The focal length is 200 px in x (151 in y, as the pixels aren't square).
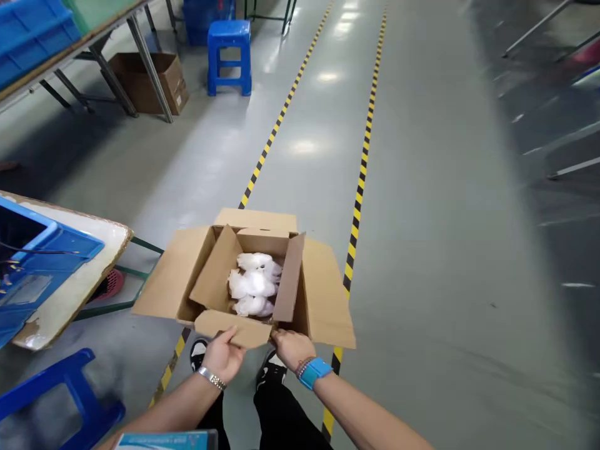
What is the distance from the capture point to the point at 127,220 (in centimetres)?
93.8

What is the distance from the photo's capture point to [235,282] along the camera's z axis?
23.02 inches

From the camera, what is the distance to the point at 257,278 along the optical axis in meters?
0.61

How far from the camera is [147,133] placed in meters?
1.26

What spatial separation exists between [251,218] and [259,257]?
7.96 inches

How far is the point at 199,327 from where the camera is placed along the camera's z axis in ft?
1.25

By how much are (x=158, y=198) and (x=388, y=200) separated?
60.58 inches

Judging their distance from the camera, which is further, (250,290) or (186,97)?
(186,97)

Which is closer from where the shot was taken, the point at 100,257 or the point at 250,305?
the point at 100,257

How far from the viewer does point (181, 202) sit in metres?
1.09

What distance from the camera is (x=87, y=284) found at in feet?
1.10

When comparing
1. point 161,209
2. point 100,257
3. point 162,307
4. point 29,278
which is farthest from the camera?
point 161,209

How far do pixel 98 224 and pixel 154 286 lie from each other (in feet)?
0.98

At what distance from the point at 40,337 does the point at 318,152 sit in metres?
1.77

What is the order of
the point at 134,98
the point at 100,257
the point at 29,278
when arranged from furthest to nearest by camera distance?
the point at 134,98 → the point at 100,257 → the point at 29,278

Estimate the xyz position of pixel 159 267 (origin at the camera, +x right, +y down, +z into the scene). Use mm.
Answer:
(-445, 189, 538)

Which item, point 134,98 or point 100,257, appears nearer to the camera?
point 100,257

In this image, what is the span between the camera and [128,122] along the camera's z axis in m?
1.24

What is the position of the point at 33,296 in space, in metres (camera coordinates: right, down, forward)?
(-0.569, 0.217, 0.260)

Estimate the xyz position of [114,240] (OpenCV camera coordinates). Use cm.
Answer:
(-47.5, 5.6, 39.2)

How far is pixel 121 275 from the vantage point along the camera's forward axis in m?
0.83

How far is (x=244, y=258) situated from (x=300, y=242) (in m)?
0.23

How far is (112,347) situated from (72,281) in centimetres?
79.3
